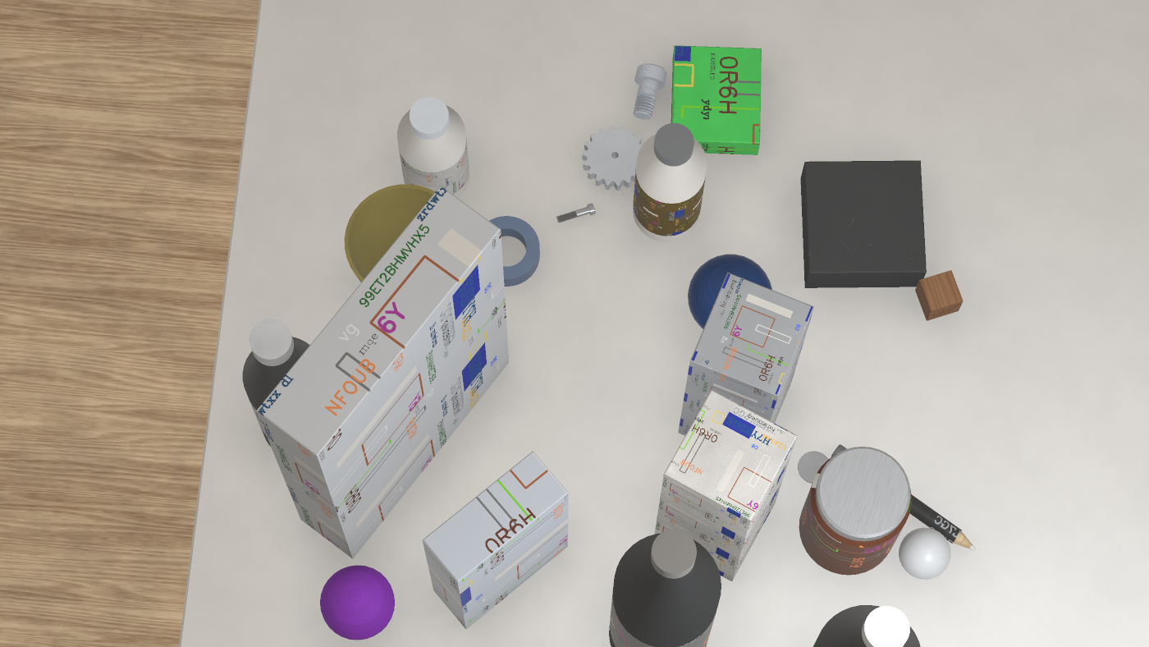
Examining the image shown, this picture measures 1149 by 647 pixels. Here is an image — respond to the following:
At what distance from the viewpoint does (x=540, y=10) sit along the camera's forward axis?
225.2cm

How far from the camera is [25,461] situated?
2956mm

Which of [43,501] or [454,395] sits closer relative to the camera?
[454,395]

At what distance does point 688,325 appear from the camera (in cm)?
217.4

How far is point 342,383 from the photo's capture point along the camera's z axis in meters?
1.818

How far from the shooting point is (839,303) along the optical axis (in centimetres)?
218.0

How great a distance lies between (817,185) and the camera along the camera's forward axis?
2.166 metres

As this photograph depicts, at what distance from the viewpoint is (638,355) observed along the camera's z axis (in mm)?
2167

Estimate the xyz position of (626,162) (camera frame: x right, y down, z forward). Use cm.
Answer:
(4.2, -12.9, 220.0)

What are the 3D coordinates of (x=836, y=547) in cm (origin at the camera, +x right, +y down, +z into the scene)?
(19.5, 16.6, 203.3)

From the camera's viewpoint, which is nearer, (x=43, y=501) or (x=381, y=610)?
(x=381, y=610)

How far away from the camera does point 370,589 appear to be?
80.95 inches

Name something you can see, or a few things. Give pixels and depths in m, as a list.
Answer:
- ball (357, 602): 2.051 m
- box (862, 224): 2.157 m

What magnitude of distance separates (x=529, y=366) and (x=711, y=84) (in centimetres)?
27.3

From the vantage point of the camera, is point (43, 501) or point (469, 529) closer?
point (469, 529)

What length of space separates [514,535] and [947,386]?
0.418 meters

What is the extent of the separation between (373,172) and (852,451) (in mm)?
469

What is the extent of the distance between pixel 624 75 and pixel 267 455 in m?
0.427
